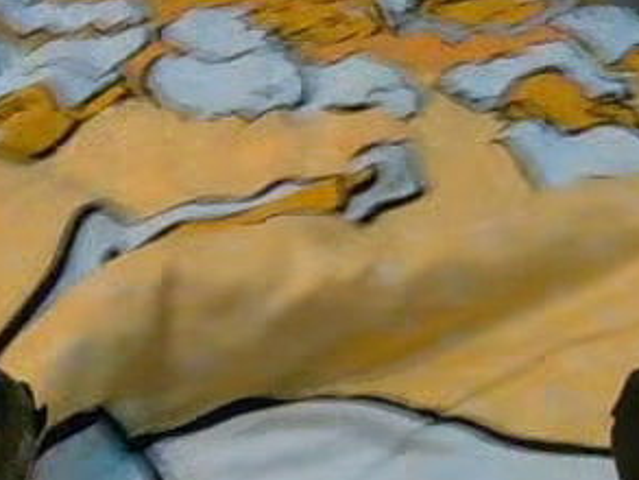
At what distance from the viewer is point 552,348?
33.5 centimetres

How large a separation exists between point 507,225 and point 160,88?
0.273m

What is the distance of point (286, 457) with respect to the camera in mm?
273

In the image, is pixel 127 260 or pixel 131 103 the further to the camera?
pixel 131 103

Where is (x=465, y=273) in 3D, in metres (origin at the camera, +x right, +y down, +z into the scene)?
(0.057, 0.014, 0.348)

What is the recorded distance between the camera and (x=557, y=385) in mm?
317

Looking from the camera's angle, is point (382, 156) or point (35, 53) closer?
point (382, 156)

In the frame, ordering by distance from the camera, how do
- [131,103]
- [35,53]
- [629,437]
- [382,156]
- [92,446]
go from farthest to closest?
[35,53], [131,103], [382,156], [92,446], [629,437]

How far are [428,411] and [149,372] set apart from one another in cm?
9.5

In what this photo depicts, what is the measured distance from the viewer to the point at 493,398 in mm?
307

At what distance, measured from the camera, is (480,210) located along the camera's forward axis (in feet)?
1.391

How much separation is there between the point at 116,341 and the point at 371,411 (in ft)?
0.292

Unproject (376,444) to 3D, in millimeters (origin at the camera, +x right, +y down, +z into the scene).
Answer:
(18, 66, 282)

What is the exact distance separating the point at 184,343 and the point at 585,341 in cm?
15.6

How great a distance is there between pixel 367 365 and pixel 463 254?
7.0 centimetres

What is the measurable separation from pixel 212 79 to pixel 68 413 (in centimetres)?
37.6

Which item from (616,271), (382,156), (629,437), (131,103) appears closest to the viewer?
(629,437)

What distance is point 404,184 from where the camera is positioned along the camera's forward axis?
44.5cm

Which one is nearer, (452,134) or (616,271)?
(616,271)

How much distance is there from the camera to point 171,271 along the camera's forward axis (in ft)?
0.919

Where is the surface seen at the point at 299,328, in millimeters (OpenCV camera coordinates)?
(-7, 30, 299)

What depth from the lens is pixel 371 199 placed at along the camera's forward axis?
425mm

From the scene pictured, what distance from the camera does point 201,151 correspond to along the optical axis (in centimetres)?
47.4
